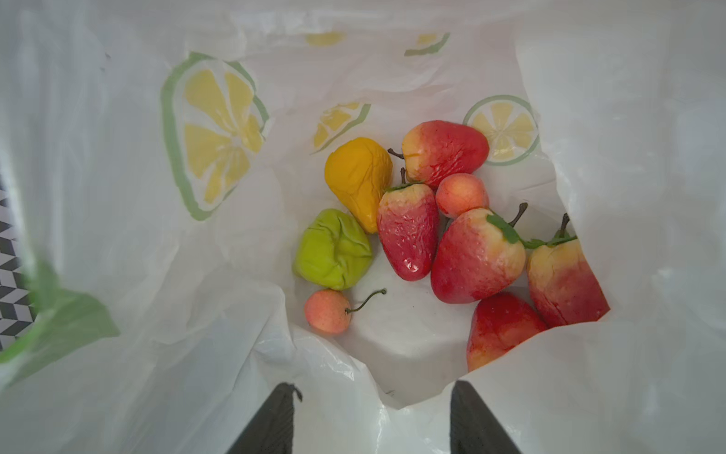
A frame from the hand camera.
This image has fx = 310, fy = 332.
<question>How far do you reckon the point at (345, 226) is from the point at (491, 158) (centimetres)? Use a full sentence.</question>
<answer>distance from the point at (345, 226) to the point at (491, 158) is roughly 14.2cm</answer>
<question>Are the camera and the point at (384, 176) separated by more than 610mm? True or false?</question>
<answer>false</answer>
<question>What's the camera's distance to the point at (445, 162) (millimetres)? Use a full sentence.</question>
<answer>The point at (445, 162) lies at roughly 267mm from the camera.</answer>
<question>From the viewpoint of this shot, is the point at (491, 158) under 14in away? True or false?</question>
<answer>true</answer>
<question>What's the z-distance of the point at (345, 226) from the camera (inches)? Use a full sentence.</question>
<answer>The estimated depth of the point at (345, 226) from the camera is 10.3in.</answer>
